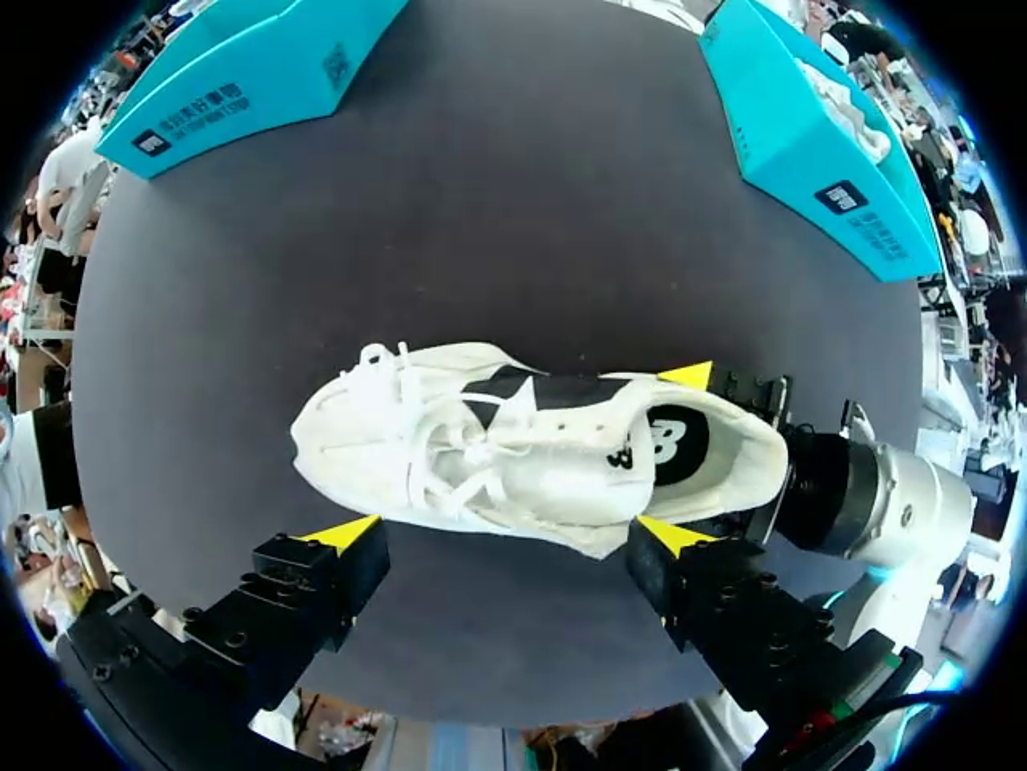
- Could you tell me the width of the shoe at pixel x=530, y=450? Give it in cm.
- 7.9 cm
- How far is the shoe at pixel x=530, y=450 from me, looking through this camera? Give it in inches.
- 5.8 in
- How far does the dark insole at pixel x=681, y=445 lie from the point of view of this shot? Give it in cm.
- 20.3 cm
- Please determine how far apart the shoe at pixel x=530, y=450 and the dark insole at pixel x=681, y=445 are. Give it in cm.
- 11.9 cm
